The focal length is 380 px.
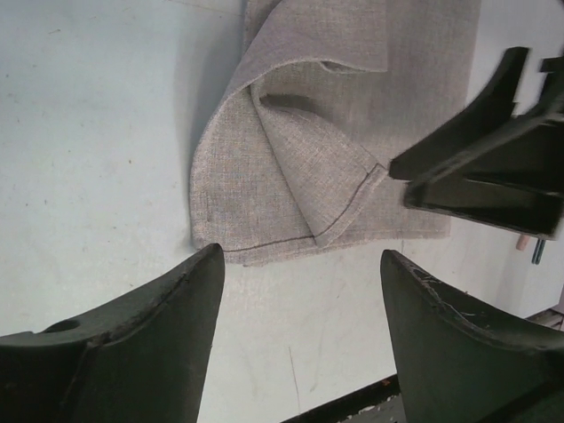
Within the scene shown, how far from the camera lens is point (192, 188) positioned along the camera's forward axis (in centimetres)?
23.3

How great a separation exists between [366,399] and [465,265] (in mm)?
203

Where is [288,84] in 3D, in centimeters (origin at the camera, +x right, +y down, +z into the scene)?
(0.4, -8.4, 25.5)

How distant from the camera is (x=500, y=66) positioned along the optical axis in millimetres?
260

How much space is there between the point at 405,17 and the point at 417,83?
0.055 metres

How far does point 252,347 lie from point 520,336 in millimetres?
251

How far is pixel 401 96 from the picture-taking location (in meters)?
0.321

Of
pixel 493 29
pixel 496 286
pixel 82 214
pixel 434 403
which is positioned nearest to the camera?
pixel 434 403

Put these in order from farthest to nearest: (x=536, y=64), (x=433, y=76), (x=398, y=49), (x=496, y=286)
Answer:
1. (x=496, y=286)
2. (x=536, y=64)
3. (x=433, y=76)
4. (x=398, y=49)

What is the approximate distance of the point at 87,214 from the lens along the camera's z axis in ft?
0.671

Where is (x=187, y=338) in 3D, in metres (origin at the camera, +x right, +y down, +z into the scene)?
(-0.026, 0.035, 0.107)

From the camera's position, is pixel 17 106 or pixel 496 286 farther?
pixel 496 286

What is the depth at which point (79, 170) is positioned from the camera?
0.198 metres

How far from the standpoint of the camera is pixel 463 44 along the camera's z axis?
35.5 cm

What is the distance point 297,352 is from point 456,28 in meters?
0.327

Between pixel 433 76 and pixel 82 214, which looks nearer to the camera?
pixel 82 214

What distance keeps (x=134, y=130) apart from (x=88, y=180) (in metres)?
0.035

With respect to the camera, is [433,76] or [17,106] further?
[433,76]

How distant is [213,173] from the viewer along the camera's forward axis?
239mm

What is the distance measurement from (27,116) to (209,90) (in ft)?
0.300

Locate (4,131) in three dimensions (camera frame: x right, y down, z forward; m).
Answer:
(-0.124, -0.036, 0.178)

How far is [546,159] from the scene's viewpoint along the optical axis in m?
0.192

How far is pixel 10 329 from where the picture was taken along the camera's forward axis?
0.197 meters
